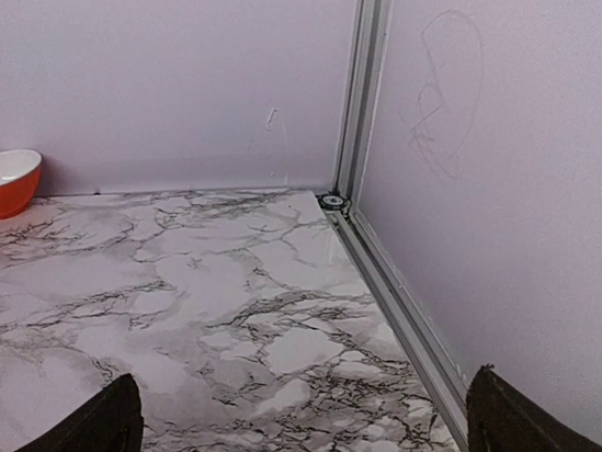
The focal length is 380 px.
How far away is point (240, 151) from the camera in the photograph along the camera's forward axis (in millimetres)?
485

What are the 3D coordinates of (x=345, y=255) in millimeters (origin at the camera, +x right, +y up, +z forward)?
(45, -29, 375)

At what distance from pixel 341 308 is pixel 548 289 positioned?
0.163 metres

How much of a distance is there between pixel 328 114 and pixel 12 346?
44.1 cm

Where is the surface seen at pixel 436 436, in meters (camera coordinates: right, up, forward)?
(0.086, -0.135, 0.206)

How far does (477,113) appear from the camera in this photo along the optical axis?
276 mm

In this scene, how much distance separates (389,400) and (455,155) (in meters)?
0.211

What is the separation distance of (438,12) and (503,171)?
0.174m

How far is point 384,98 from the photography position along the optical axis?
433mm

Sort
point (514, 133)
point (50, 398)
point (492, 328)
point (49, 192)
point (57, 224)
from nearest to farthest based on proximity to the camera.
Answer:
point (50, 398), point (514, 133), point (492, 328), point (57, 224), point (49, 192)

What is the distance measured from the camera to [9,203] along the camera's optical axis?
0.339 m

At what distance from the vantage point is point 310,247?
381 millimetres

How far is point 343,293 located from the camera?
32.3 cm

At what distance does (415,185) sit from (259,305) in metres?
0.201

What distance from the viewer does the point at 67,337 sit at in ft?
0.789

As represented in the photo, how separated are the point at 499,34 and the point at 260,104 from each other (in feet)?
0.992

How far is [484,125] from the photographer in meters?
0.271

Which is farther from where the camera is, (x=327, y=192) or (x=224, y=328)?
(x=327, y=192)

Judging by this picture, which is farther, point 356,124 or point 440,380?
point 356,124

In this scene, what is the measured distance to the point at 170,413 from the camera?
0.677 feet

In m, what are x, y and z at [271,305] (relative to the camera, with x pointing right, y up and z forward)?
(-0.024, -0.065, 0.304)

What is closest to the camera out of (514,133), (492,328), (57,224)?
(514,133)

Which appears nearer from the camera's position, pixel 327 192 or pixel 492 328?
pixel 492 328
